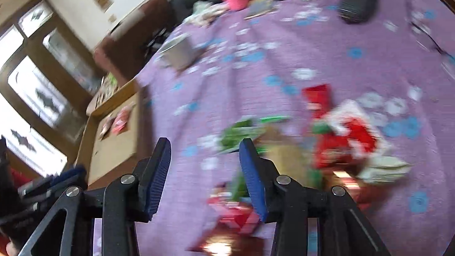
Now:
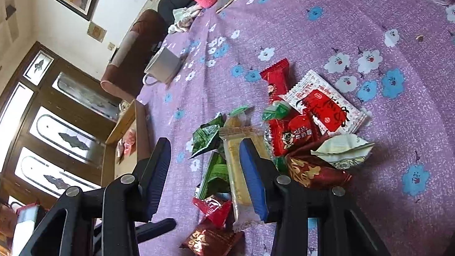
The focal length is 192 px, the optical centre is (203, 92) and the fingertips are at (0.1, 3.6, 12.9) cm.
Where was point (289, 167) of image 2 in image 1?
[326, 181]
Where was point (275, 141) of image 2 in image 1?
[319, 154]
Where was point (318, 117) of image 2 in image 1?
[354, 141]
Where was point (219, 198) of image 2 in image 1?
[240, 202]
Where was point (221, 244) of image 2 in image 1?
[239, 250]
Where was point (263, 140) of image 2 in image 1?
[302, 152]
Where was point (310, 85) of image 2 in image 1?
[350, 112]
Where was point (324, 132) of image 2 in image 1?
[358, 154]
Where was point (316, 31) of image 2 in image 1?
[355, 68]
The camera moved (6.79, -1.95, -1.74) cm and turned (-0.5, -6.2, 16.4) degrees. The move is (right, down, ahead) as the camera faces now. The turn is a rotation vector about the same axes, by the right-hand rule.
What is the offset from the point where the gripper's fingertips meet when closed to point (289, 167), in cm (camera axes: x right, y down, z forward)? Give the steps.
Match in image 1: (326, 181)
Lens distortion: too large to triangulate
Estimated depth ≈ 12.2 cm
Right of the camera ≈ 6.2 cm
Down from the camera ≈ 5.5 cm
Offset = (right, down, depth) - fingertips = (6.2, 5.5, 12.2) - (0.1, 3.6, 12.9) = (6.1, 1.9, -0.7) cm
If I closed now, would that point be between the fingertips? no
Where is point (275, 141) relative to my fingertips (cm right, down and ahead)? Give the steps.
Match in image 1: (319, 154)
Lens distortion: too large to triangulate
Estimated depth ≈ 14.4 cm
Right of the camera ≈ 5.8 cm
Down from the camera ≈ 4.0 cm
Offset = (right, down, depth) - fingertips = (5.8, 4.0, 14.4) - (0.1, 3.6, 12.9) = (5.7, 0.4, 1.5) cm
If I closed now, would that point be between the fingertips? no
